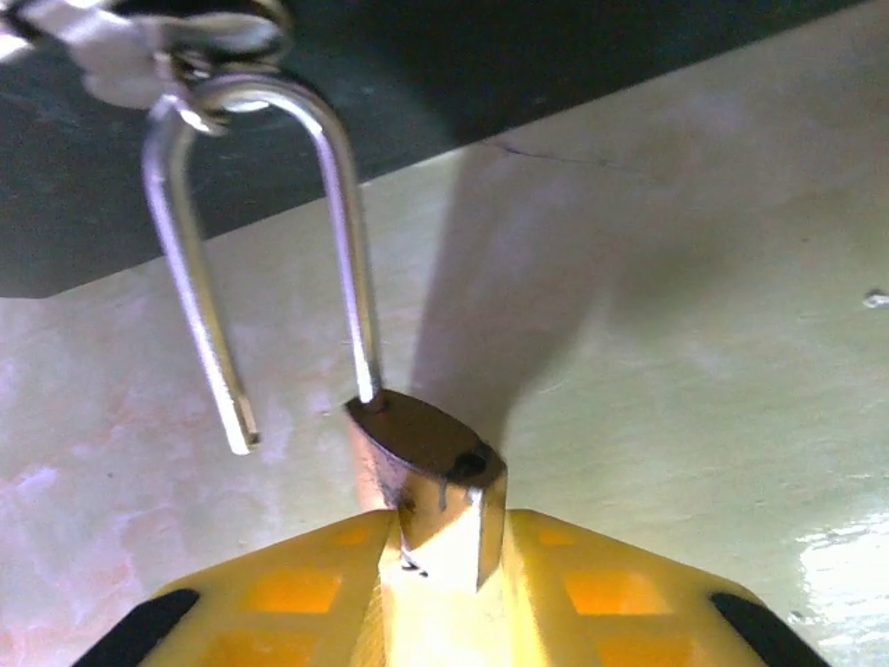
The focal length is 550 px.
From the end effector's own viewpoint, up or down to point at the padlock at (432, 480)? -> up
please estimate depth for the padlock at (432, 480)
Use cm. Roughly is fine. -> 8 cm
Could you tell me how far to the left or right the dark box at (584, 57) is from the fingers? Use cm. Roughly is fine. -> right: 2 cm
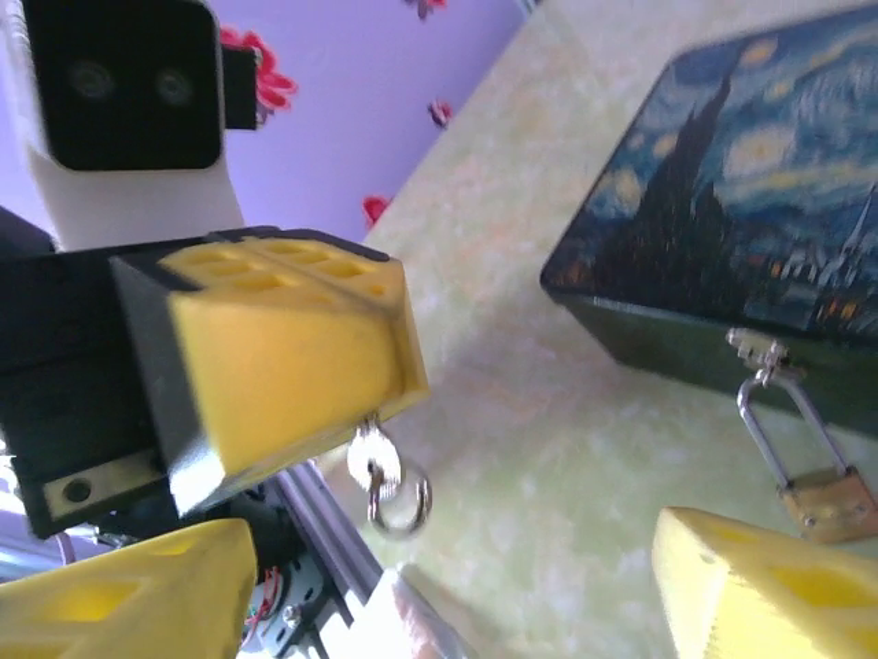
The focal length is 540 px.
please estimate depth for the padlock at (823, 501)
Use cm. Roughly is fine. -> 21 cm
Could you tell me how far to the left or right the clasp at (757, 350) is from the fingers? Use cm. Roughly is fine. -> right: 12 cm
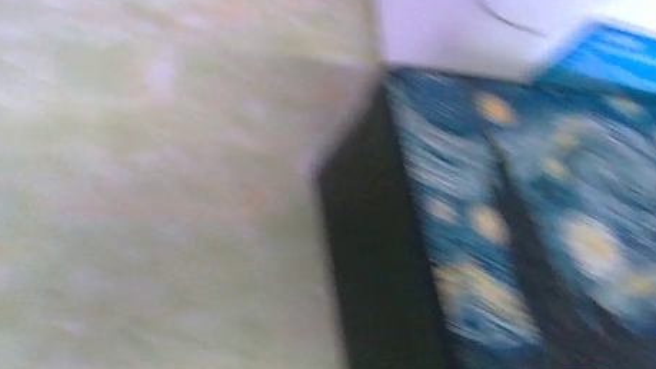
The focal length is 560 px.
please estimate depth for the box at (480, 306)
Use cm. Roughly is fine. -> 21 cm
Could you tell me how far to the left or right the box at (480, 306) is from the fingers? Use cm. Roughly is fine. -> right: 8 cm
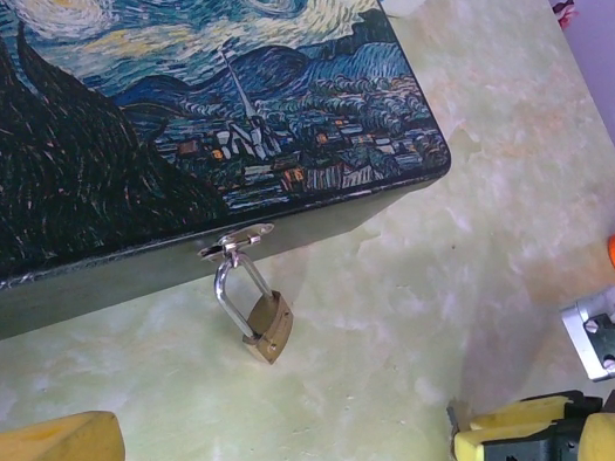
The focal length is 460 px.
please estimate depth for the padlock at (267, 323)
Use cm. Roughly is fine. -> 22 cm
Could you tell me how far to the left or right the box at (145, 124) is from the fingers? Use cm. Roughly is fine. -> left: 7 cm
